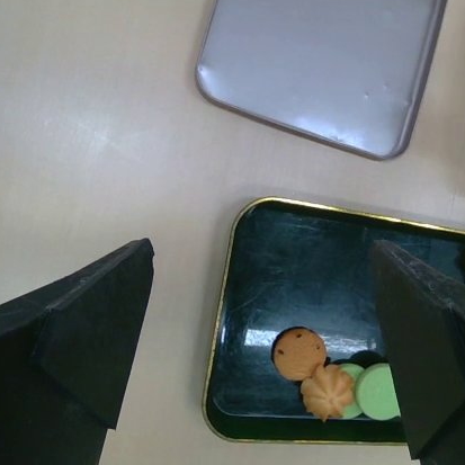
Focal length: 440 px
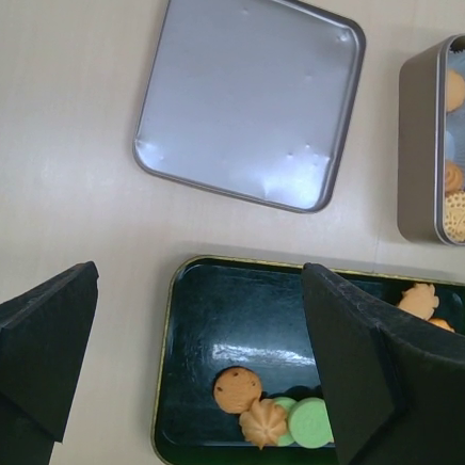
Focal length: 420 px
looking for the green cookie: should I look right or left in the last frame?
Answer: Right.
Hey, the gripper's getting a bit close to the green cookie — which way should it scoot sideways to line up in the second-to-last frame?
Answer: Right.
